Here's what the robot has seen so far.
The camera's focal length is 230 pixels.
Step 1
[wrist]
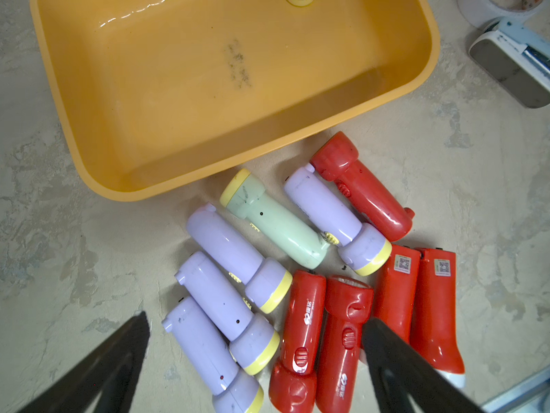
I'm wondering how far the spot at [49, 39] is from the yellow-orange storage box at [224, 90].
approx. 17.1cm

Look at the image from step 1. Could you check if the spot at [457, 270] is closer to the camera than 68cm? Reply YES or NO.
YES

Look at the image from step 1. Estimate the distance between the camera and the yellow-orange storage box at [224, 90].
approx. 27.2cm

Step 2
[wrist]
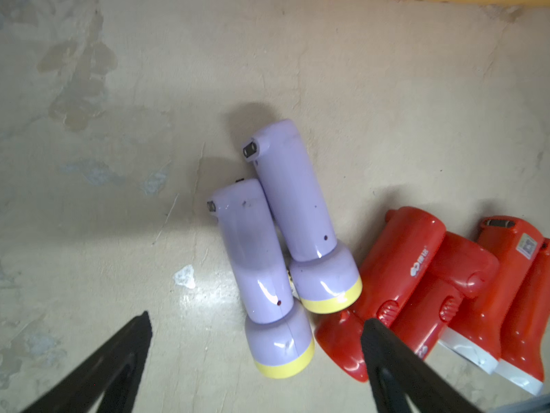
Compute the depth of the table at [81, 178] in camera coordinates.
approx. 14.8cm

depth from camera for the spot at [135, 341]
approx. 8.0cm

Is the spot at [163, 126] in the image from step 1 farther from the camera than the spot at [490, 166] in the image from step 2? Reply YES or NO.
YES

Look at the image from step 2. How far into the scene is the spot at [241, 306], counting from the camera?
approx. 18.2cm

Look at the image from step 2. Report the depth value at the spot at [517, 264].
approx. 19.5cm

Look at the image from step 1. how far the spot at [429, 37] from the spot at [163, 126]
approx. 28.6cm

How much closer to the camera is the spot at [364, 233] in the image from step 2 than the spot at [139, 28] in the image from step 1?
7.1cm

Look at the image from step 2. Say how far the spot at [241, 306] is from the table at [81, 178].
approx. 14.4cm

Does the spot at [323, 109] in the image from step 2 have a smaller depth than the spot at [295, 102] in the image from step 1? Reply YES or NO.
YES

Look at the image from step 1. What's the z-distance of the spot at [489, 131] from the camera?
approx. 29.3cm

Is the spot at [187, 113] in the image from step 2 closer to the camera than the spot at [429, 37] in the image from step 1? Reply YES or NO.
YES

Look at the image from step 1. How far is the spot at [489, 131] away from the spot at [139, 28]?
approx. 44.0cm

